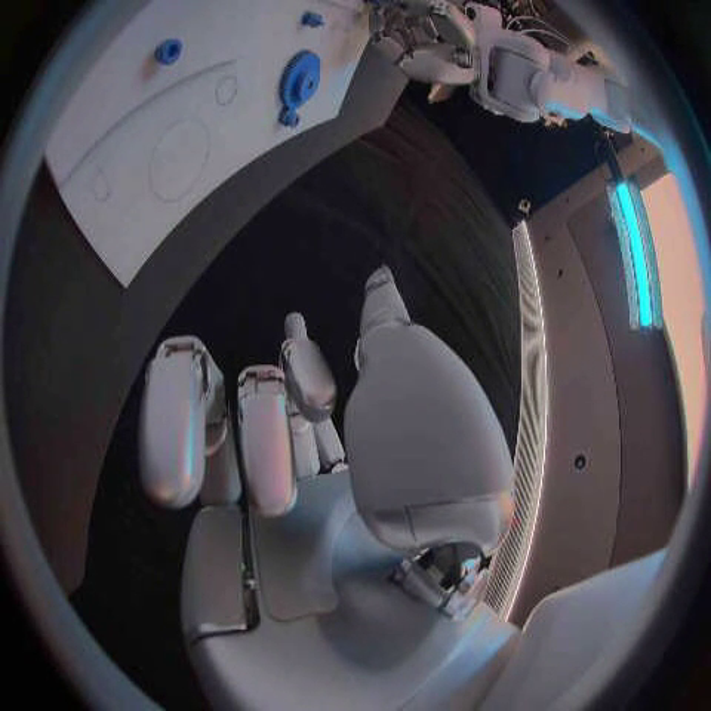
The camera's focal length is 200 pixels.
Q1. Which is closest to the camera between the spot at (x=234, y=196) and the spot at (x=245, y=160)?
A1. the spot at (x=245, y=160)

Q2. The spot at (x=317, y=139) is how far from the camera?
A2. roughly 28.1 centimeters

Q3. How much distance separates the camera from the spot at (x=240, y=174)?
A3. roughly 18.4 centimeters

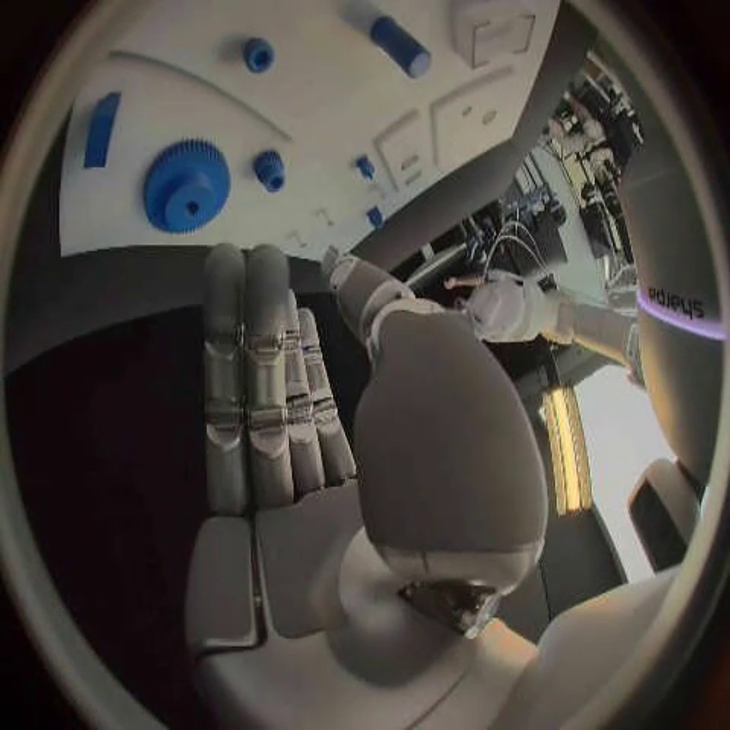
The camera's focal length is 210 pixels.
Q4. Which is closest to the camera between the spot at (x=345, y=172) and the spot at (x=405, y=196)?
A4. the spot at (x=345, y=172)

Q5. The spot at (x=231, y=225) is how far from the camera?
A5. roughly 15.3 centimeters

Q6. How much distance separates the camera from the spot at (x=453, y=192)?
A6. roughly 33.9 centimeters

